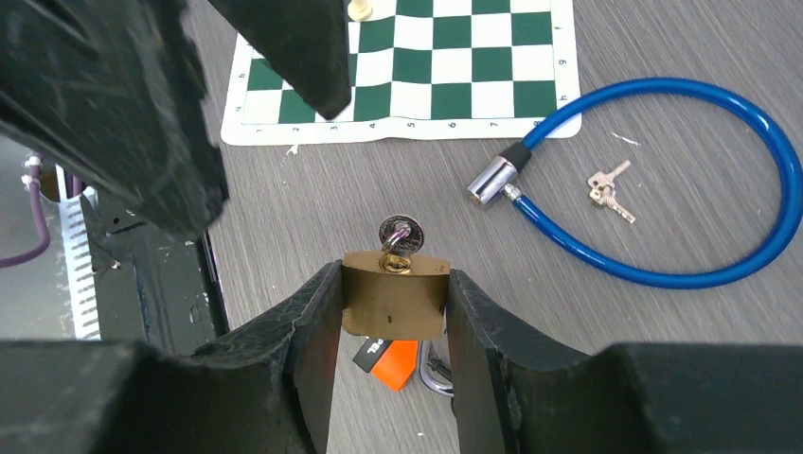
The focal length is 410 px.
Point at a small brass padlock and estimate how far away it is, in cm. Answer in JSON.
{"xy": [394, 279], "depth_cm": 13.5}
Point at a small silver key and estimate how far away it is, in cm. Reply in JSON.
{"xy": [600, 182], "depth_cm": 33.6}
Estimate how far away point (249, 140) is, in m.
0.39
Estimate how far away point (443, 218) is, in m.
0.35
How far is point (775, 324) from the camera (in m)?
0.30
